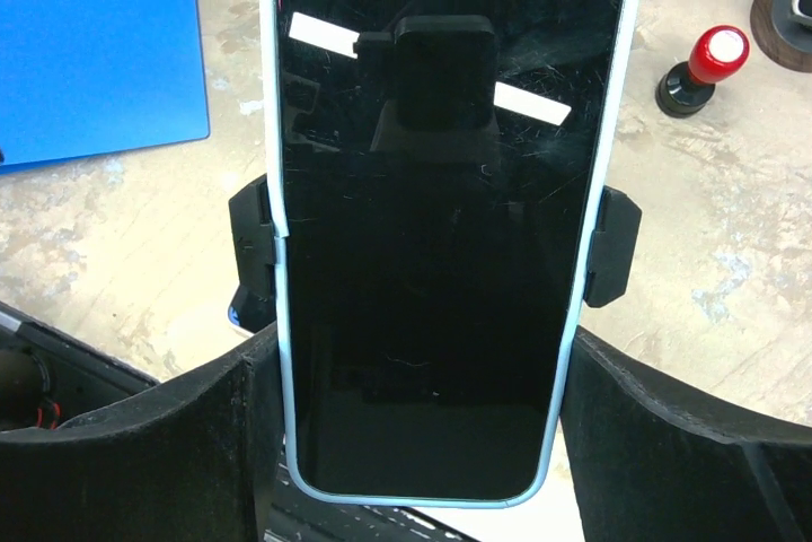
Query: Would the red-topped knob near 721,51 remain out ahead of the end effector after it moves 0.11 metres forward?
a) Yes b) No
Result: a)
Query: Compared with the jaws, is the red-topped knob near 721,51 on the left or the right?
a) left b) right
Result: b)
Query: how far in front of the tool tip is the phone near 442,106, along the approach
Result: 8 millimetres.
